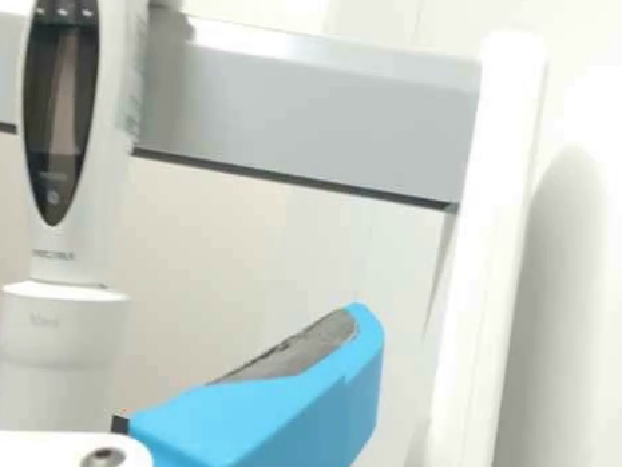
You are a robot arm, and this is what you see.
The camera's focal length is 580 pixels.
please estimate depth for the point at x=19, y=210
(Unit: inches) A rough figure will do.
40 inches

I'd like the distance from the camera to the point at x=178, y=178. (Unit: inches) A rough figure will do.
38 inches

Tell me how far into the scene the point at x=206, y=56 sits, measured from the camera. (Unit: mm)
202 millimeters

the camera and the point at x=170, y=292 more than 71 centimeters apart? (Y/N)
Y

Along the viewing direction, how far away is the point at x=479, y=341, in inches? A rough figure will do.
7 inches

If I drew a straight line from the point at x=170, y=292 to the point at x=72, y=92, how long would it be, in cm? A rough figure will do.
84 centimeters

